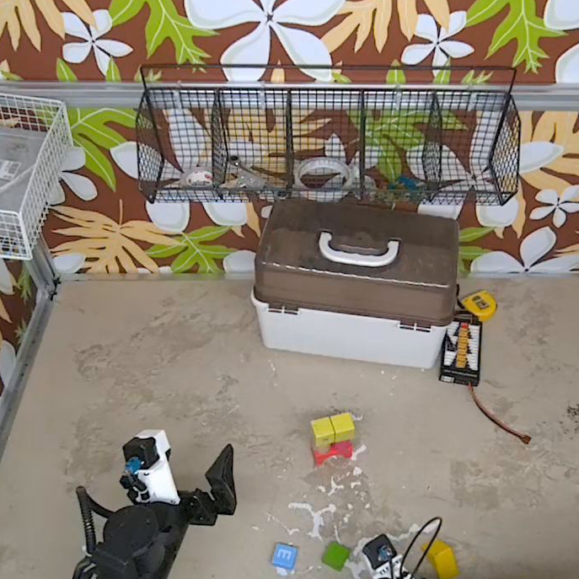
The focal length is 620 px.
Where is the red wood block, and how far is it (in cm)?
(336, 448), 94.9 cm
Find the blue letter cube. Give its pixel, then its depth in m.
(284, 554), 0.869 m
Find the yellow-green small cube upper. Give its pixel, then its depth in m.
(343, 426), 0.919 m
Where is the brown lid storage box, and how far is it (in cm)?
(368, 283), 93.5 cm
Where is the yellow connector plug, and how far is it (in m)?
(480, 303), 1.160 m
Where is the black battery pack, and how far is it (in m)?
(459, 347), 1.098 m
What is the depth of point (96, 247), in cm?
122.2
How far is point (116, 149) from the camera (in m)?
1.039
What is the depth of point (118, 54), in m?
0.913
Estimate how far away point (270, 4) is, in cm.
85.7
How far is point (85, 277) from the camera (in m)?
1.255
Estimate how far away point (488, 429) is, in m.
1.018
